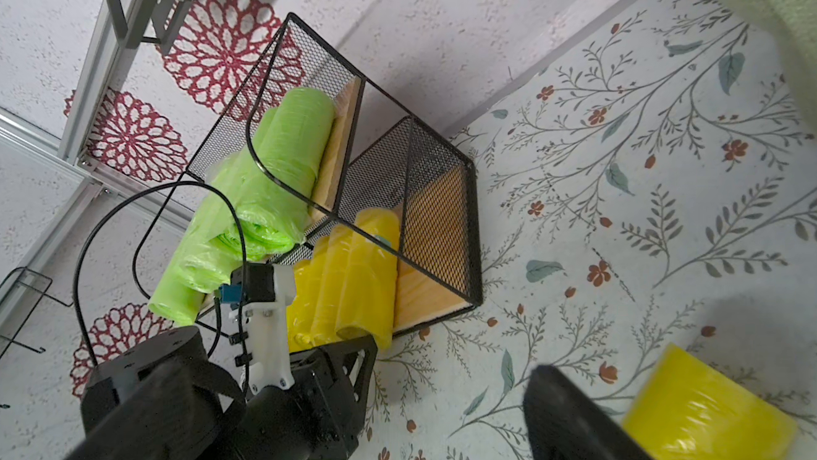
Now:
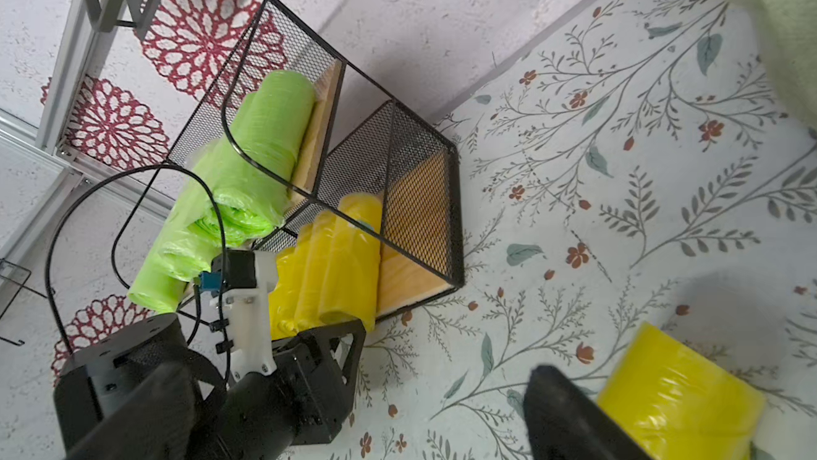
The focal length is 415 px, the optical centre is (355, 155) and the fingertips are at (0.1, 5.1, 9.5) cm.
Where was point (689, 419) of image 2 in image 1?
[718, 443]
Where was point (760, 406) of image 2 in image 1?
[791, 432]
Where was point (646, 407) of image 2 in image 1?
[674, 430]
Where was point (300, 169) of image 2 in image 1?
[321, 186]
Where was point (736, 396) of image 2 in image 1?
[766, 421]
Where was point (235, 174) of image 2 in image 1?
[258, 191]
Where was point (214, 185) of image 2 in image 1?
[237, 202]
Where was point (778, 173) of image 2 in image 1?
[805, 194]
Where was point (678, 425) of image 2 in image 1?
[708, 449]
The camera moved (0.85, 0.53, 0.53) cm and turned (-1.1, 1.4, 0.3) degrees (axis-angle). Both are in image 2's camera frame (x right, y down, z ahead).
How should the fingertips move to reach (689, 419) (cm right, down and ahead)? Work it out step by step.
In image 1: (718, 443)
Lens distortion: small
Corrected for the turn = (718, 443) rotated by (1.1, -1.4, -0.3) degrees = (697, 424)
Shift in x = 697 − 689 = 8 px, too small to triangulate
Estimated depth ≈ 17.1 cm
Right of the camera ≈ 13.8 cm
Down from the camera ≈ 10.2 cm
From the fingertips = (right, down, depth) − fingertips = (13.8, 10.2, 17.1) − (0.1, 5.1, 9.5) = (13.7, 5.1, 7.6) cm
Between the fingers? no
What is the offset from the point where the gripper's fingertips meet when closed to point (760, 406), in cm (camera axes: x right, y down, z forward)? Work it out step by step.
In image 1: (791, 432)
Lens distortion: small
Corrected for the turn = (791, 432) rotated by (1.1, -1.4, -0.3) degrees = (766, 412)
Shift in x = 766 − 760 = 6 px, too small to triangulate
Estimated depth ≈ 17.2 cm
Right of the camera ≈ 16.8 cm
Down from the camera ≈ 9.8 cm
From the fingertips = (right, down, depth) − fingertips = (16.8, 9.8, 17.2) − (0.1, 5.1, 9.5) = (16.7, 4.7, 7.7) cm
Between the fingers? no
